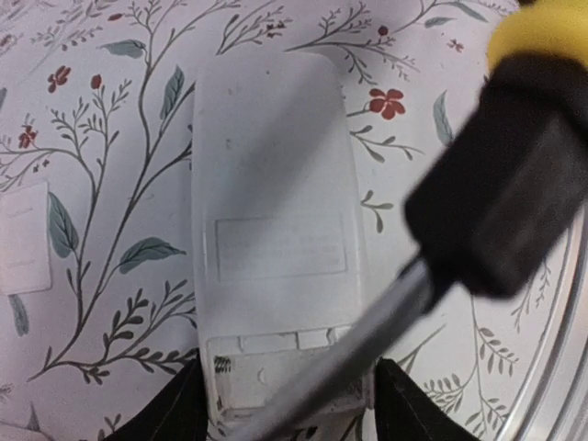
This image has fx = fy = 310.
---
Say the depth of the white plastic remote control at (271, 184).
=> 9.5 cm.
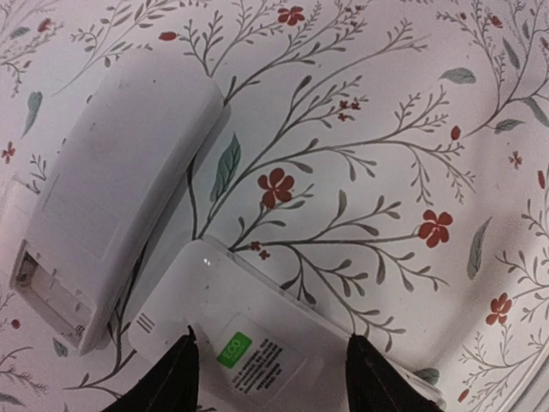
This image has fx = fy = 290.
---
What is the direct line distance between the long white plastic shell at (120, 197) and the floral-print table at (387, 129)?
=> 11.4 cm.
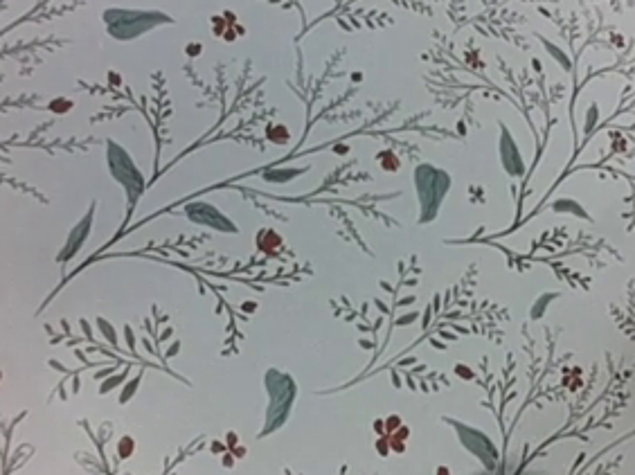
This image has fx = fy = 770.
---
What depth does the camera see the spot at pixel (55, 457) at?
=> 25.3 cm.
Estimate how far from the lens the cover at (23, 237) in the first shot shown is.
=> 10.4 cm.
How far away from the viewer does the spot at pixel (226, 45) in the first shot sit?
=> 13.2 cm.
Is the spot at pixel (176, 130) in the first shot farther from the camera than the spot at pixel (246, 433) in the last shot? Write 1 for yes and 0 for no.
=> 0
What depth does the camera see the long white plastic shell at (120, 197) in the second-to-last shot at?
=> 9.8 cm.
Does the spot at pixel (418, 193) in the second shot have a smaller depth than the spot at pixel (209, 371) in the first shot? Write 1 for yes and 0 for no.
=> 0
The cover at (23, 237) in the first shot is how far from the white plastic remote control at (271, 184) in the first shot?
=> 11.5 cm.
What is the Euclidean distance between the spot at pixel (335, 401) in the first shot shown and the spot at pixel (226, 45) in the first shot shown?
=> 15.4 cm.
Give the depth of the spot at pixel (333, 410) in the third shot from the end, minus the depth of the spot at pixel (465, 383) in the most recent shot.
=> -24.2 cm.
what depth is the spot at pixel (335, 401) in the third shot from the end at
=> 8.8 cm.
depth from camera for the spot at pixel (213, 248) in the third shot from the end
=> 9.1 cm.
